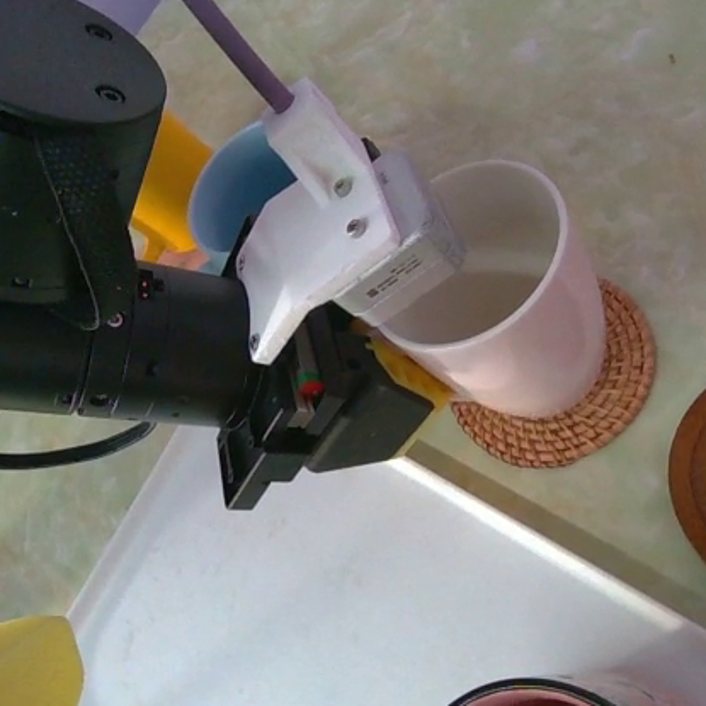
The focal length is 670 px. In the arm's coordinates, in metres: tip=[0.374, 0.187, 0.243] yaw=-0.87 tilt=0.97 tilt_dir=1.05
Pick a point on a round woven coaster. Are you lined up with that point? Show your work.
Round woven coaster: pixel (603, 397)
Spot straight below the gripper: (648, 676)
Offset right in the picture ≈ 0.002 m
Offset up in the picture ≈ 0.124 m
Picture right, in the arm's axes = (cos(yaw), sin(yaw)) = (cos(-0.87), sin(-0.87)) = (0.645, -0.764)
Picture up, in the arm's axes = (-sin(yaw), cos(yaw)) = (0.764, 0.645)
Move = offset right × picture right + offset up × picture up = 0.002 × (0.645, -0.764) + 0.124 × (0.764, 0.645) = (0.096, 0.078) m
Target = tip + move = (0.374, 0.187) + (0.096, 0.078) = (0.470, 0.265) m
Length of the move = √(0.096² + 0.078²) = 0.124 m
Lined up (within 0.02 m)? 0.124 ≥ 0.02, so no
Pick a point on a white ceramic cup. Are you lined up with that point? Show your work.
White ceramic cup: pixel (526, 312)
Spot straight below the gripper: (648, 676)
Offset right in the picture ≈ -0.001 m
Offset up in the picture ≈ 0.108 m
Picture right, in the arm's axes = (cos(yaw), sin(yaw)) = (cos(-0.87), sin(-0.87)) = (0.645, -0.764)
Picture up, in the arm's axes = (-sin(yaw), cos(yaw)) = (0.764, 0.645)
Move = offset right × picture right + offset up × picture up = -0.001 × (0.645, -0.764) + 0.108 × (0.764, 0.645) = (0.082, 0.070) m
Target = tip + move = (0.374, 0.187) + (0.082, 0.070) = (0.456, 0.257) m
Length of the move = √(0.082² + 0.070²) = 0.108 m
Lined up (within 0.02 m)? 0.108 ≥ 0.02, so no
